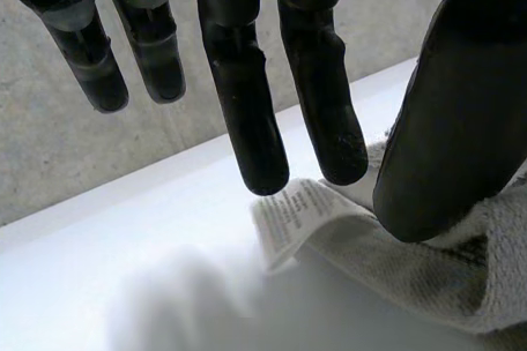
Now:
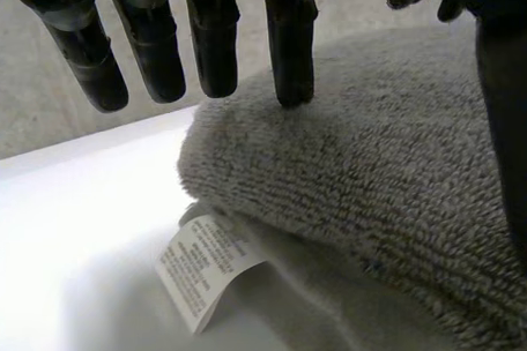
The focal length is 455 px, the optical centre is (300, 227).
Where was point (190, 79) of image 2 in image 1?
[278, 79]
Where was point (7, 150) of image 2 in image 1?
[114, 172]
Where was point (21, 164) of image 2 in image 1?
[136, 183]
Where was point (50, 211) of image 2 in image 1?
[194, 227]
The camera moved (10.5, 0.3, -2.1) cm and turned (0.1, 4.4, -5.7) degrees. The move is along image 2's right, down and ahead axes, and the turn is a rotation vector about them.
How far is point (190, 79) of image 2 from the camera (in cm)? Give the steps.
Same point in image 1: (278, 79)
Lens distortion: small
Without the rotation = (278, 79) rotated by (-0.1, -4.4, 5.7) degrees = (258, 76)
Parallax in x = 258 - 190 = 68 px
Pixels from centre = 258 - 300 = -42 px
Depth = (focal length * move right - pixels from centre * move ahead) / parallax = (455 * 10.5 - (-42) * (-2.1)) / 68 = (4777.5 - 88.2) / 68 = 4689.3 / 68 = 69.0 cm
